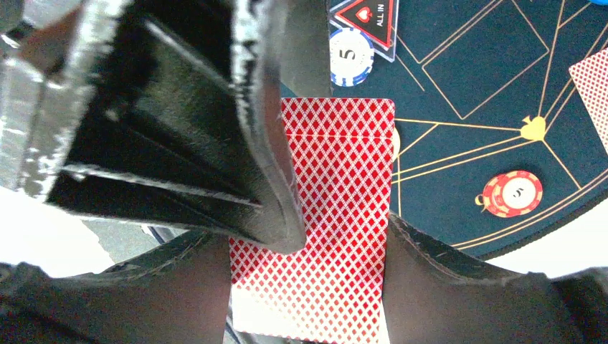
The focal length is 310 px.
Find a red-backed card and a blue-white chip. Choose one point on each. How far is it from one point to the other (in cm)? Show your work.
Red-backed card: pixel (307, 293), depth ~ 12.4 cm
Blue-white chip: pixel (351, 48), depth ~ 23.9 cm
Difference in the image plane ~ 14.9 cm
Depth difference = 23.9 - 12.4 = 11.5 cm
Total distance = sqrt(difference in the image plane**2 + depth difference**2) = sqrt(14.9**2 + 11.5**2) = 18.8 cm
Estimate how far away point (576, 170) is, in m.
0.273
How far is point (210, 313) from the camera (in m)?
0.100
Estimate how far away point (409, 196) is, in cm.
28.9
